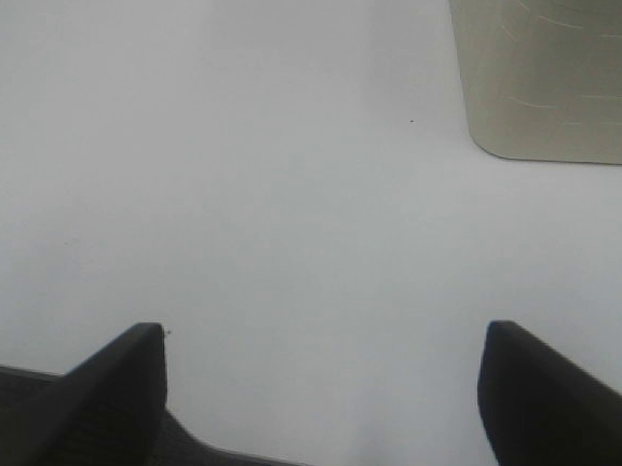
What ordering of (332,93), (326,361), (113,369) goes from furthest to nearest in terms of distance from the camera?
(332,93)
(326,361)
(113,369)

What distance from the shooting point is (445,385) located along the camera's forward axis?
13.16 inches

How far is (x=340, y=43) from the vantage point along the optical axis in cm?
48.3

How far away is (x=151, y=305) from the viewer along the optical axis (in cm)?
36.1

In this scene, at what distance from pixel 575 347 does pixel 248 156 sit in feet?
0.870

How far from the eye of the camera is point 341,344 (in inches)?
13.68

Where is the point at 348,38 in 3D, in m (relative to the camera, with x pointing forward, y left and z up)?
(0.486, -0.034, 0.176)

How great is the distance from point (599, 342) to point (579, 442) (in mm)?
306

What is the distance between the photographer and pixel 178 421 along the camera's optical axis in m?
0.326

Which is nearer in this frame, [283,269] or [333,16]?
[283,269]

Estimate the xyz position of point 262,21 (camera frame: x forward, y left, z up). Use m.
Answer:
(0.497, 0.044, 0.196)

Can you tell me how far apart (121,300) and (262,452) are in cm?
13.6

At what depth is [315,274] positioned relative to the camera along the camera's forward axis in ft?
1.219

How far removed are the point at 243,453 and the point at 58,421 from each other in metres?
0.258

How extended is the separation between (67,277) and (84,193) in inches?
2.68

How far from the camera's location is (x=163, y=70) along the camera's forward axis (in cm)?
46.6

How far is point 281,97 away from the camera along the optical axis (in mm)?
452

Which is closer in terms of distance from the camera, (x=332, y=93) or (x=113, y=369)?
(x=113, y=369)

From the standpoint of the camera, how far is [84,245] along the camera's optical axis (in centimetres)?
38.4

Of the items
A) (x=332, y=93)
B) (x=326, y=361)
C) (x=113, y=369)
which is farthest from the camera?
(x=332, y=93)

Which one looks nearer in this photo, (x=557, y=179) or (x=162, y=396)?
(x=162, y=396)

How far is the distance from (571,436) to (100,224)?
363 millimetres

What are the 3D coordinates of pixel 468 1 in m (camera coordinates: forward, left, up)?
(0.428, -0.125, 0.185)
